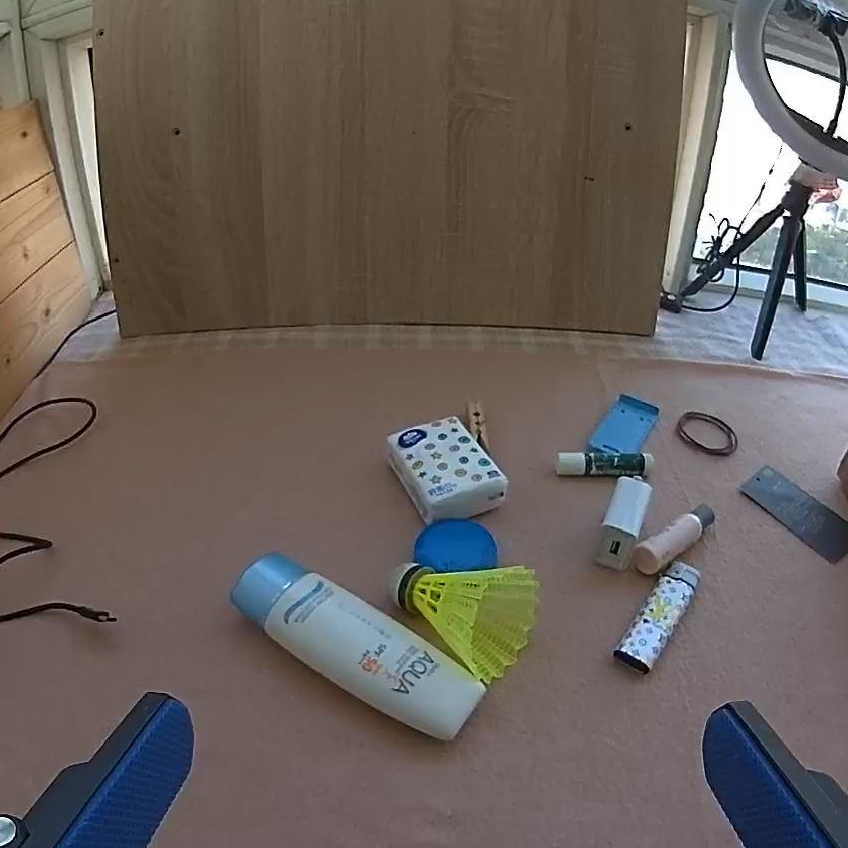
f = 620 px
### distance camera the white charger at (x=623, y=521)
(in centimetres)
35.9

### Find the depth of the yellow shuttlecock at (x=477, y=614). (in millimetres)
305

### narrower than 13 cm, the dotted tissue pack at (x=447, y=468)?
Yes

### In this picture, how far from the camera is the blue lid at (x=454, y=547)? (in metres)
0.369

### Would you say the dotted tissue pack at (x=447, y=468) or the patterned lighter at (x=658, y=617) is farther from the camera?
dotted tissue pack

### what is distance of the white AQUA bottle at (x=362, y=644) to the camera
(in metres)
0.306

